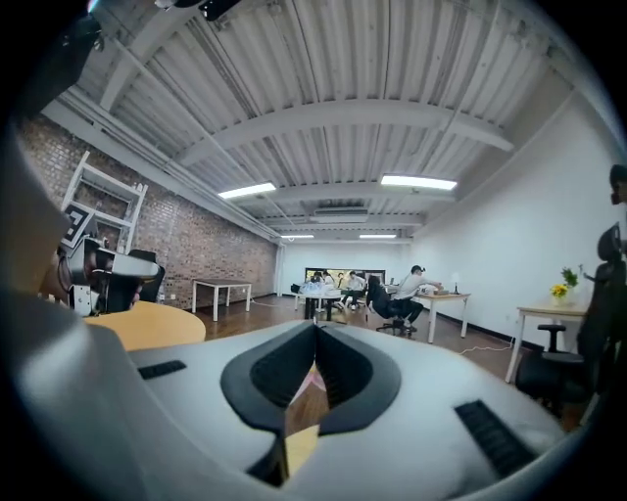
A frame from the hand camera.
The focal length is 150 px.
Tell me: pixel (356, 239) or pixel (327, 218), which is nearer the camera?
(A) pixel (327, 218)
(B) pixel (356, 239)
(A) pixel (327, 218)
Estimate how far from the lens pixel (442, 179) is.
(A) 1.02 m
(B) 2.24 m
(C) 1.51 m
(C) 1.51 m
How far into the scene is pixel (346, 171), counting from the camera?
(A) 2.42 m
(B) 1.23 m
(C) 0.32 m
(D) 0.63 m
(A) 2.42 m
